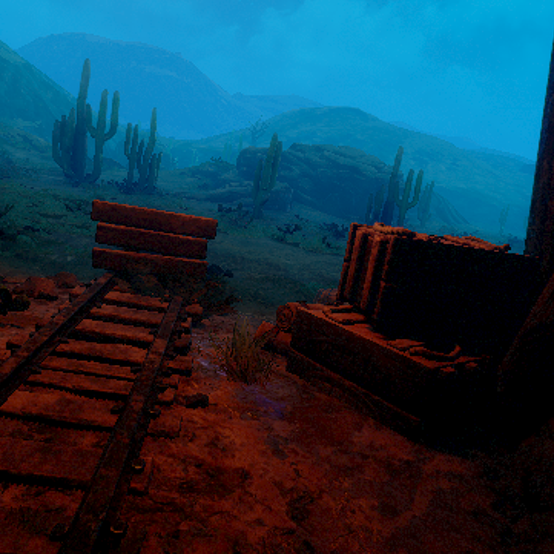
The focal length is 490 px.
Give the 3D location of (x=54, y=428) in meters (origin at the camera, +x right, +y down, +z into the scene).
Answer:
(-1.09, 0.73, 2.35)

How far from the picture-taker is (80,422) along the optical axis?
7.75 ft

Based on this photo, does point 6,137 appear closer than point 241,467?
No

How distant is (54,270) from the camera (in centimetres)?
667

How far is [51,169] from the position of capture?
90.9ft

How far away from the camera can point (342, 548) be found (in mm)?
1972

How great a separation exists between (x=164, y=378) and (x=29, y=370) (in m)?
0.76

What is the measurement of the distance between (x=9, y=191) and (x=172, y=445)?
13.1 meters

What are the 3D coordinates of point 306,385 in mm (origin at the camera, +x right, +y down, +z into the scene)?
(179, 715, 3340)

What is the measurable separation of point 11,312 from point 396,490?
10.2 ft

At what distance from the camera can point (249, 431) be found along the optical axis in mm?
2629

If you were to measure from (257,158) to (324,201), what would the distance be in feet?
18.1

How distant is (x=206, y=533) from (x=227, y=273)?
21.8ft

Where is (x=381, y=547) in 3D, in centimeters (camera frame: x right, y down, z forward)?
(40, 104, 200)

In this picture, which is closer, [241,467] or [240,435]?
[241,467]

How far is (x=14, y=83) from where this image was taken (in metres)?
47.1

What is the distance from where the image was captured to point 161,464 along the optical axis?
220 cm

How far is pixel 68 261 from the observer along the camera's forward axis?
7.45 metres

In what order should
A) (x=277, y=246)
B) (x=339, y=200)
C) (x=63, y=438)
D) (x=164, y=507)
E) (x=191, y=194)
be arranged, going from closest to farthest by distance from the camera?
(x=164, y=507) → (x=63, y=438) → (x=277, y=246) → (x=191, y=194) → (x=339, y=200)

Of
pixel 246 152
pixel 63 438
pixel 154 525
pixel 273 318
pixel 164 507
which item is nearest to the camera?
pixel 154 525

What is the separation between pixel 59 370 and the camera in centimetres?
285

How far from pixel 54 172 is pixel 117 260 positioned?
970 inches

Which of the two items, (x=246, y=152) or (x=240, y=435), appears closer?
(x=240, y=435)
